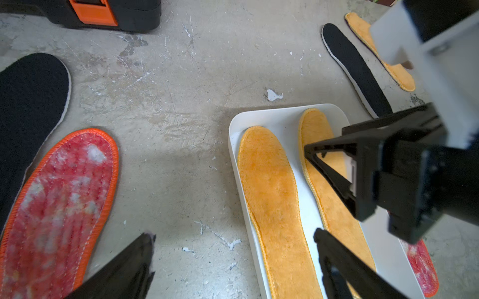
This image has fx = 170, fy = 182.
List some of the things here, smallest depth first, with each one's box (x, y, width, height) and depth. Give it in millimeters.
- red shoe insole: [0, 129, 119, 170]; 154 mm
- white plastic tray: [228, 104, 196, 195]; 210 mm
- orange shoe insole: [238, 126, 84, 173]; 214 mm
- red shoe insole: [400, 240, 39, 57]; 251 mm
- black shoe insole: [322, 23, 71, 95]; 366 mm
- orange shoe insole: [345, 12, 70, 80]; 417 mm

